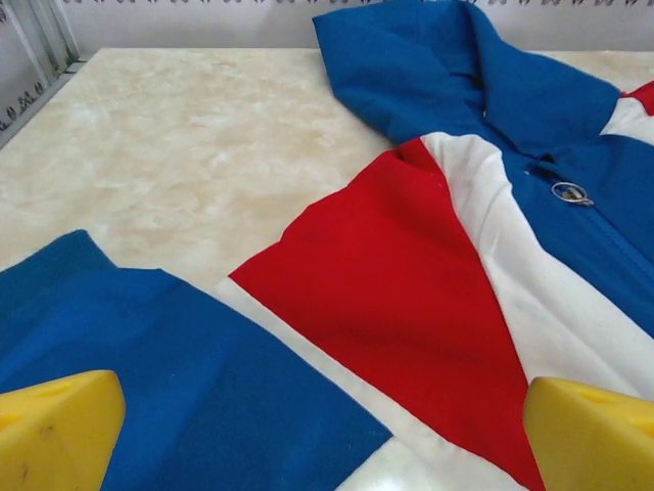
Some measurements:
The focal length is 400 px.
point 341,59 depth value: 36.5 cm
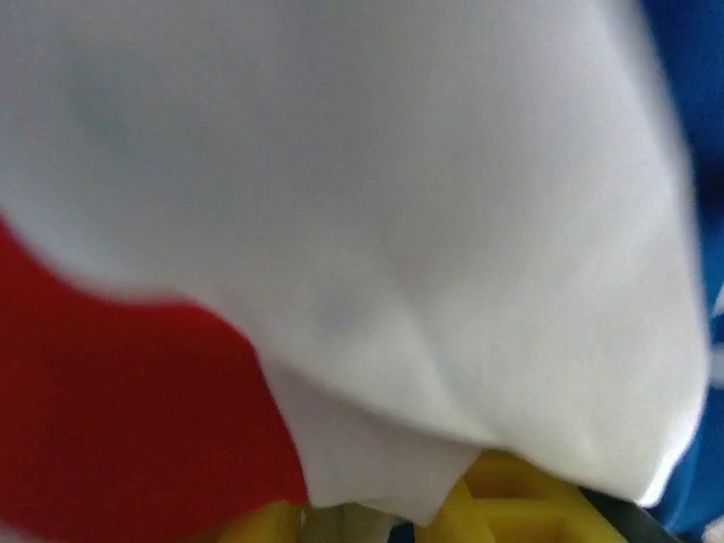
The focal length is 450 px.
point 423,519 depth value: 6.3 cm
